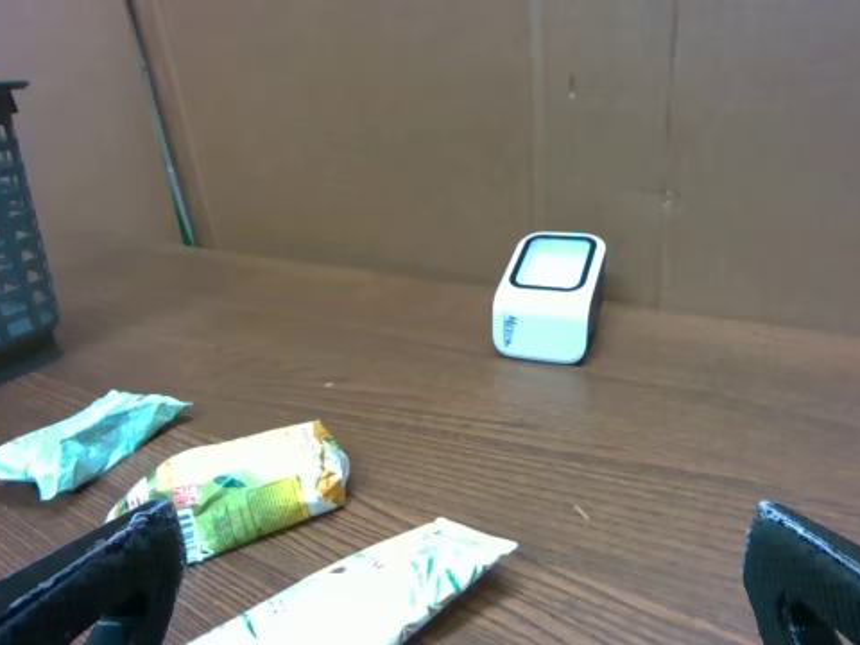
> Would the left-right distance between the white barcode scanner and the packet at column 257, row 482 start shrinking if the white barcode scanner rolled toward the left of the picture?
yes
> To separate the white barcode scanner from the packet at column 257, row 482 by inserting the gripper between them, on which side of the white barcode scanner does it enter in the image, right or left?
left
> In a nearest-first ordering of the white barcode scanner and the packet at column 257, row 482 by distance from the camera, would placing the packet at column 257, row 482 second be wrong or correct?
wrong
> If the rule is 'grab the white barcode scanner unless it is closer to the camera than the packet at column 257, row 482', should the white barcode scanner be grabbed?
yes
